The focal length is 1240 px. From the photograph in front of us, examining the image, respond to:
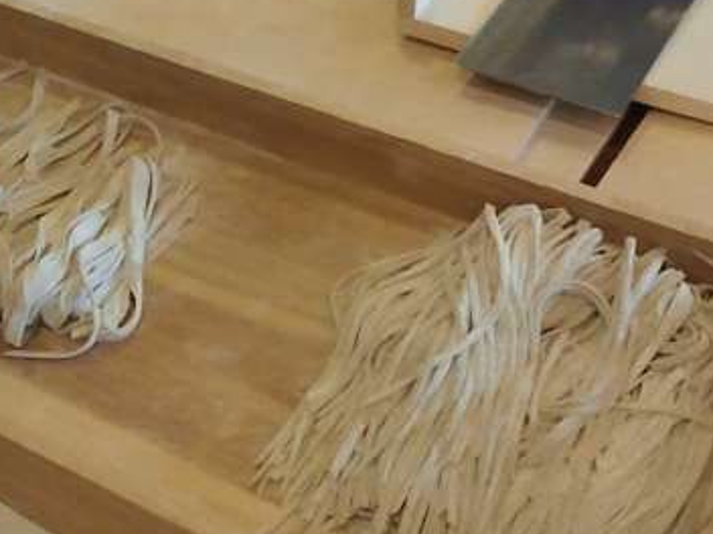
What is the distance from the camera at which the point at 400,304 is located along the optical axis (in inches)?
31.4

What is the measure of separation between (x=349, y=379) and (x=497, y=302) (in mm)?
103

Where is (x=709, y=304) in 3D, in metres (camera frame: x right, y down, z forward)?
(0.22, 0.02, 0.77)

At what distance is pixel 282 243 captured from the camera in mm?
889

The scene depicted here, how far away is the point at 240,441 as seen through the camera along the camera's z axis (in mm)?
757

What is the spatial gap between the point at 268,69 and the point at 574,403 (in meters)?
0.43

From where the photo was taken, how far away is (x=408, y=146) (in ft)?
2.84

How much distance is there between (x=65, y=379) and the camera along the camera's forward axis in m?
0.80

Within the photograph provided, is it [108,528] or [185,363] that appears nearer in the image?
[108,528]

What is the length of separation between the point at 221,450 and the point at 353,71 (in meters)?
0.39

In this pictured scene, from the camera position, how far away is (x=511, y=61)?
978mm

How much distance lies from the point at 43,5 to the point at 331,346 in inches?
18.5

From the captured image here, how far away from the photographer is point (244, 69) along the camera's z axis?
1015 mm

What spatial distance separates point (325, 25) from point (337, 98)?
4.2 inches

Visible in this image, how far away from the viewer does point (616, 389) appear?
2.42ft

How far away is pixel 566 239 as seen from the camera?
80 cm

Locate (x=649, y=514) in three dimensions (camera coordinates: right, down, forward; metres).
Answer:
(0.16, 0.13, 0.68)

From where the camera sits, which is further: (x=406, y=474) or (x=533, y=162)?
(x=533, y=162)

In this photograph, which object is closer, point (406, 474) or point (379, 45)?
point (406, 474)

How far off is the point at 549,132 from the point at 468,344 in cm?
27

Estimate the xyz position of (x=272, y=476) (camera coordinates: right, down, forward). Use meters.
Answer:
(-0.05, 0.12, 0.73)

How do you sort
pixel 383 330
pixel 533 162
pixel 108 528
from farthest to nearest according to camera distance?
pixel 533 162, pixel 383 330, pixel 108 528

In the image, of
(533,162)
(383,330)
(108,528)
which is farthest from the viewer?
(533,162)
